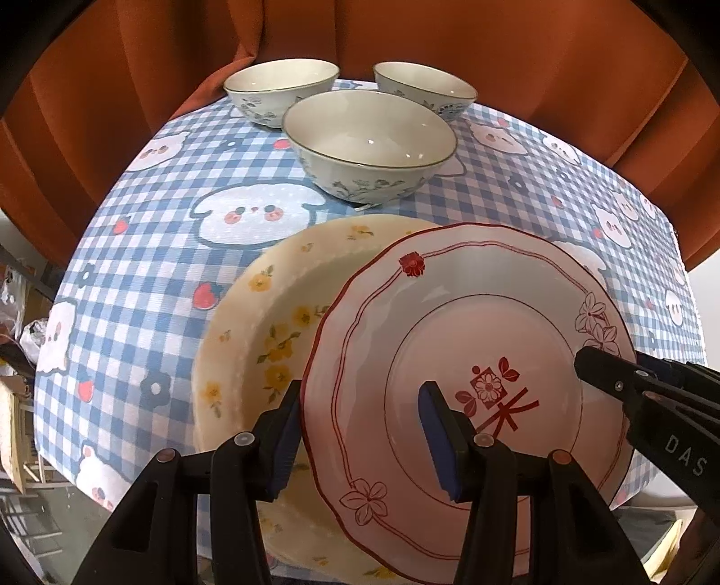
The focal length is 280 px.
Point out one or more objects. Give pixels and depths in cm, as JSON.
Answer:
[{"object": "red-rimmed plate", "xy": [473, 360], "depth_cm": 12.9}, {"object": "yellow-flowered plate", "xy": [269, 333], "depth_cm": 13.4}]

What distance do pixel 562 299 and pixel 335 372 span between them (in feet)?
0.41

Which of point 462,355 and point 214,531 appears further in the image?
point 462,355

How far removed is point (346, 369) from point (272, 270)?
0.218ft

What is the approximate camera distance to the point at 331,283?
0.494 feet

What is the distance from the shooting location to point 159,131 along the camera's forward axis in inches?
9.87

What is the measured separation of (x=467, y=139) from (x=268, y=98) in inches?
9.67

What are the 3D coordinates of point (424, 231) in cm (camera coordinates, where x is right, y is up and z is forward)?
(3.0, 4.0, 13.0)

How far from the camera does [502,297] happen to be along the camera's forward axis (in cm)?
13.6

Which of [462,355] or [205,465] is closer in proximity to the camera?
[205,465]

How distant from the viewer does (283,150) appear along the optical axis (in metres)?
0.24

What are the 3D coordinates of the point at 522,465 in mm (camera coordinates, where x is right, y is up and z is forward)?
(49, -46, 66)

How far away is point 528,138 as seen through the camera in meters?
0.33

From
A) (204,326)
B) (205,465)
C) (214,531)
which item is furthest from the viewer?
(204,326)

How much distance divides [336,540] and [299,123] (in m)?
0.26

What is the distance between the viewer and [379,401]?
0.387ft

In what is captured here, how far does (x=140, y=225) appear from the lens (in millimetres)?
189

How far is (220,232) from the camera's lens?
0.19 metres
